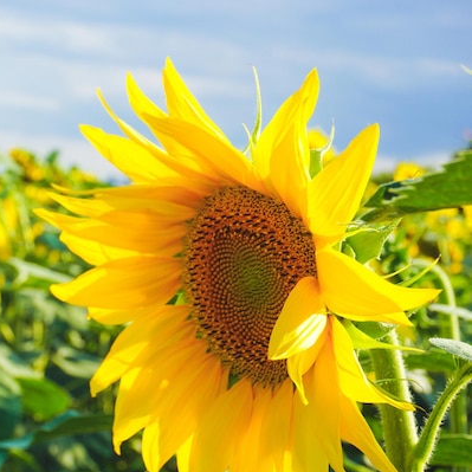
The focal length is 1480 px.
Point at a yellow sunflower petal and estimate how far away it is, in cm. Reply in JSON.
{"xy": [182, 407], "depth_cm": 87.0}
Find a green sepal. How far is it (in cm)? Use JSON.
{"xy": [370, 341], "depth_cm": 72.6}
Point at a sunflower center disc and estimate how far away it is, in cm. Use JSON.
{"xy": [244, 277], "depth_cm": 86.1}
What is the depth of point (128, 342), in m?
0.872
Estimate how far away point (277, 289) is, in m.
0.832
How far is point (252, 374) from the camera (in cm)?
85.8
